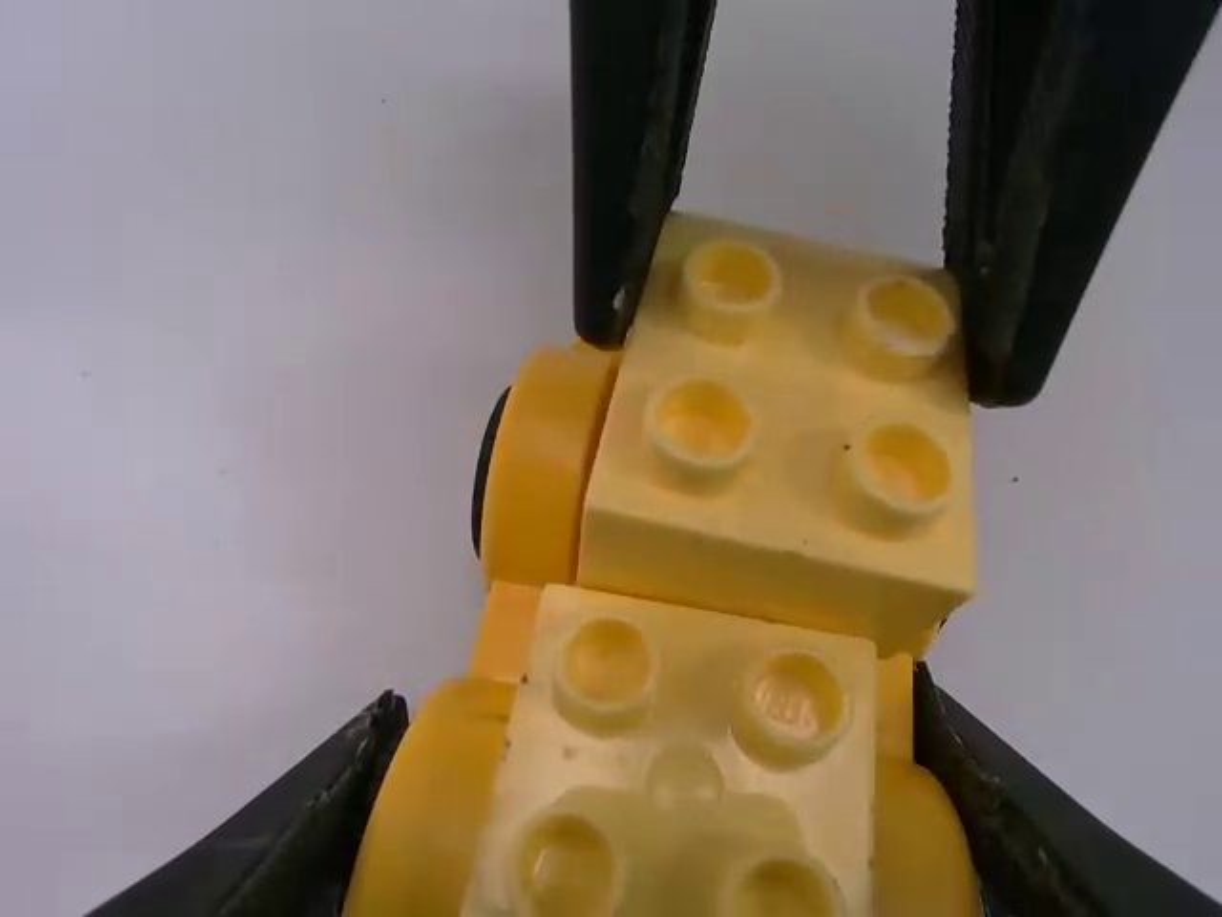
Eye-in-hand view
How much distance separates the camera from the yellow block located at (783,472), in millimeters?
63
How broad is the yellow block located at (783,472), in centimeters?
3.1
